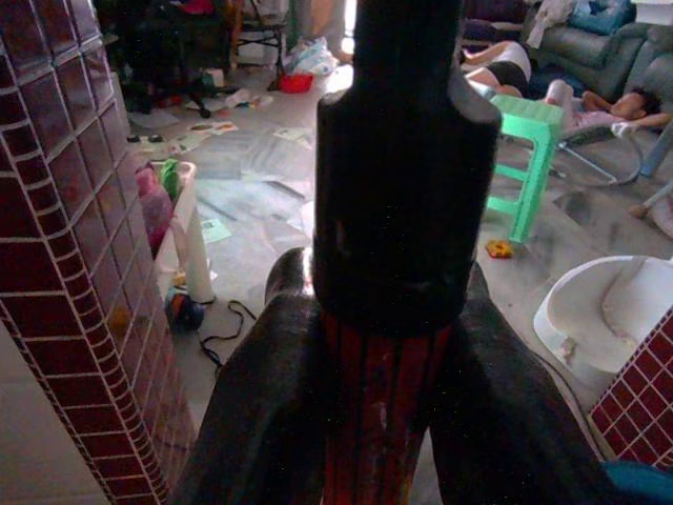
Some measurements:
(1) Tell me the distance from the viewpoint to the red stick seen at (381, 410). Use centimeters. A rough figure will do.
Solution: ~7 centimeters
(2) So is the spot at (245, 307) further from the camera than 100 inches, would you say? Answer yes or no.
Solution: no
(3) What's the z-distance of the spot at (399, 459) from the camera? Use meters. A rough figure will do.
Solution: ~0.08 meters
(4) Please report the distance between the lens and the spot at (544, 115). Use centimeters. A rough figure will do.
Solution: ~140 centimeters
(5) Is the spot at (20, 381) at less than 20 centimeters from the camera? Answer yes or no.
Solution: no
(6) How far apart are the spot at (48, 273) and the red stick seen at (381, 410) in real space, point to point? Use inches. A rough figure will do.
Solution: ~13 inches
